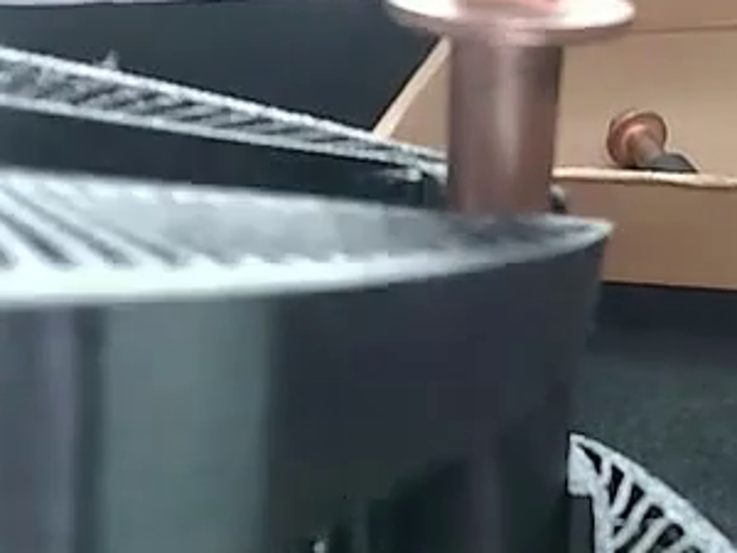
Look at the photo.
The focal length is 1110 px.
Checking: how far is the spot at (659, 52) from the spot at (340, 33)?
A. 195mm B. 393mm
A.

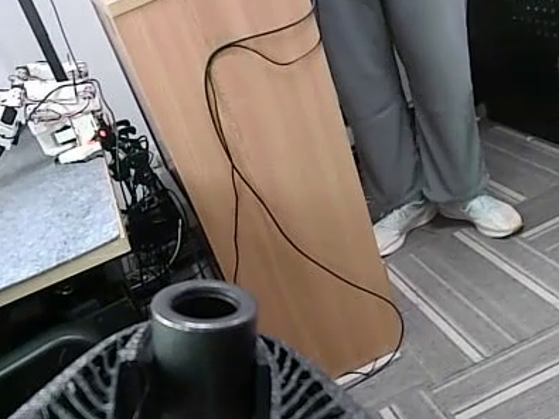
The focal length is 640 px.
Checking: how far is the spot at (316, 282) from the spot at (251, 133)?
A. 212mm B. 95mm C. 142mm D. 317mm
D.

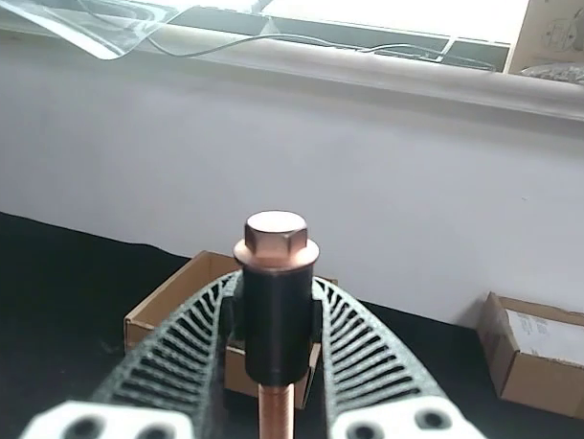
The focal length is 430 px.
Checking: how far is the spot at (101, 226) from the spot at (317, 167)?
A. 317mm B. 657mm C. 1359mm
A.

